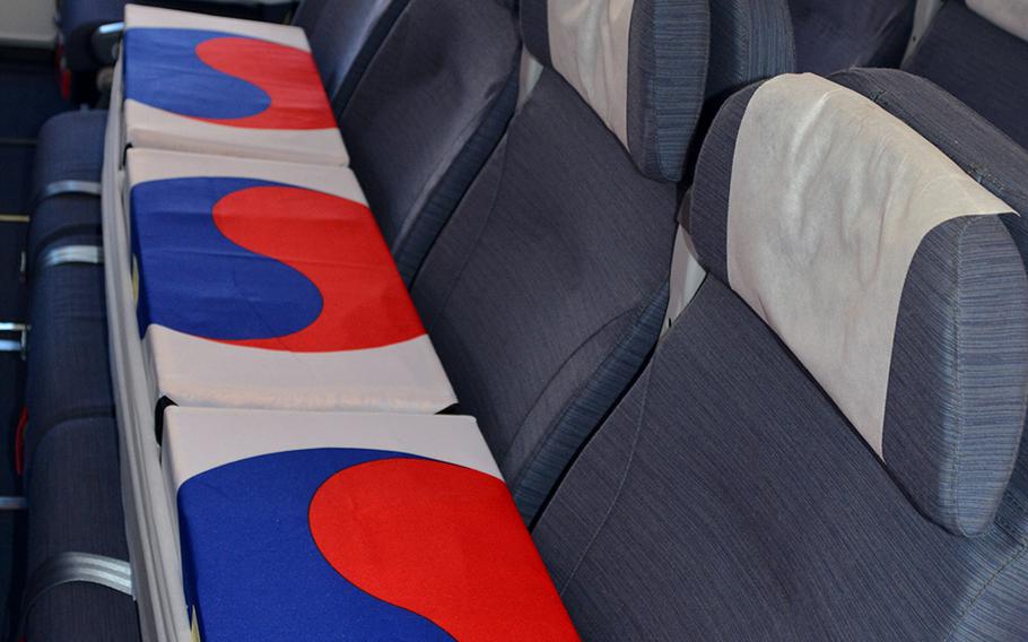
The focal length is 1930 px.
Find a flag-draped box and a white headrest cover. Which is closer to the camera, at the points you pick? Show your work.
Flag-draped box: at (271, 289), depth ≈ 221.4 cm
White headrest cover: at (836, 231), depth ≈ 155.9 cm
Comparison: 155.9 < 221.4
Answer: white headrest cover
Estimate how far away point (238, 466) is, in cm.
187.6
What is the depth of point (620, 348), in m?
2.010
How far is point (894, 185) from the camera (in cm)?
150.6
